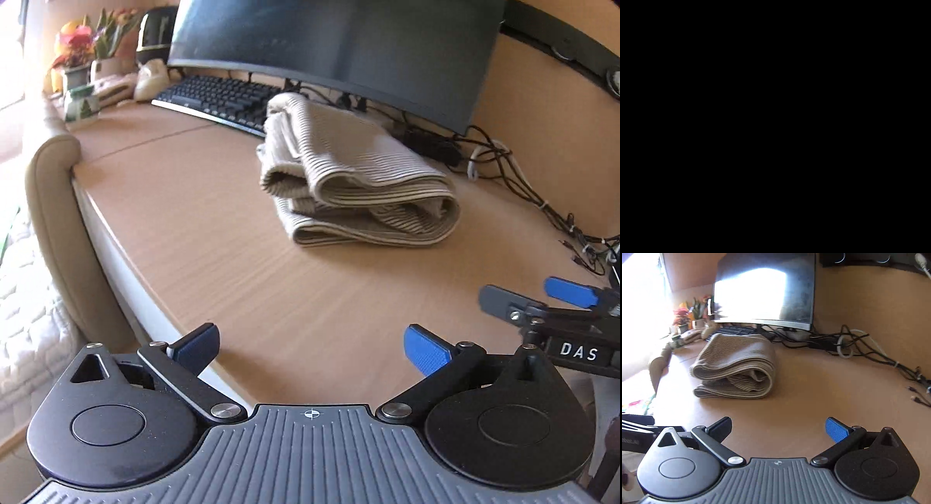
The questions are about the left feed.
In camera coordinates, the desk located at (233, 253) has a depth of 0.211 m.
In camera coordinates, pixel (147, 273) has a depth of 0.182 m.
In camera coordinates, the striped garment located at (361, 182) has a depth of 0.208 m.
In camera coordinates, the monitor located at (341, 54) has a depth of 0.354 m.
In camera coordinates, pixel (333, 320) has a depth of 0.181 m.
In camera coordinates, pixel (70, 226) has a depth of 0.313 m.
